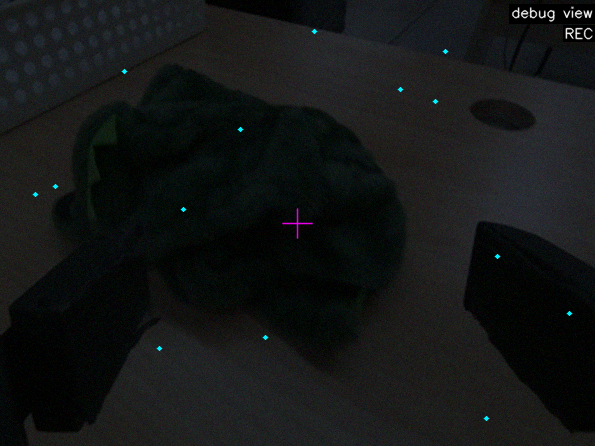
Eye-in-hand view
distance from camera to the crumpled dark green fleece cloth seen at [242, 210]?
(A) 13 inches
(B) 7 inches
B
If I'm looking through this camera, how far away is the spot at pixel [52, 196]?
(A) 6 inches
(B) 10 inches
B
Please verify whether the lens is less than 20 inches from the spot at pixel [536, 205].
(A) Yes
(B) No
A
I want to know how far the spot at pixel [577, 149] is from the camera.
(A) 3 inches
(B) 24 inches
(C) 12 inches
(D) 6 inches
C
